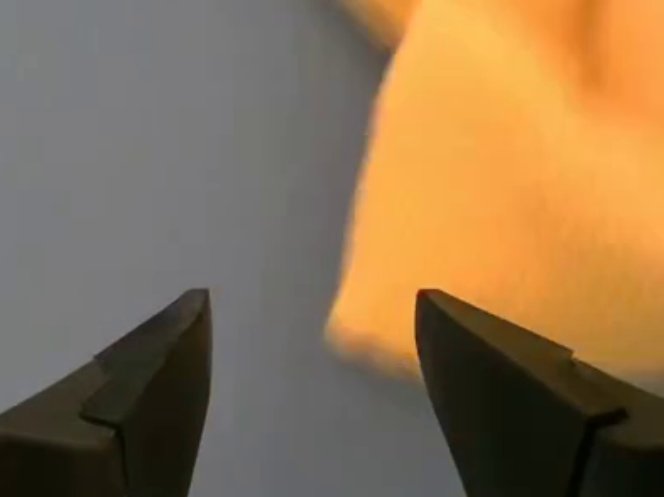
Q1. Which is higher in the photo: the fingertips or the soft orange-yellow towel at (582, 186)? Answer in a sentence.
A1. In the photo, the soft orange-yellow towel at (582, 186) appears higher than the fingertips.

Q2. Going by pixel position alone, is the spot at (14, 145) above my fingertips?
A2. Yes.

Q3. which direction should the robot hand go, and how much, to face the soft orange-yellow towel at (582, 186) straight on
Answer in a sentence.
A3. To point right at the soft orange-yellow towel at (582, 186), I need to shift 2.6 inches to the right and 0.8 inches up.

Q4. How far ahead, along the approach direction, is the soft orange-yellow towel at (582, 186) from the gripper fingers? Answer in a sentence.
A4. Along where the gripper points, the separation between its tips and the soft orange-yellow towel at (582, 186) is 1.2 inches.

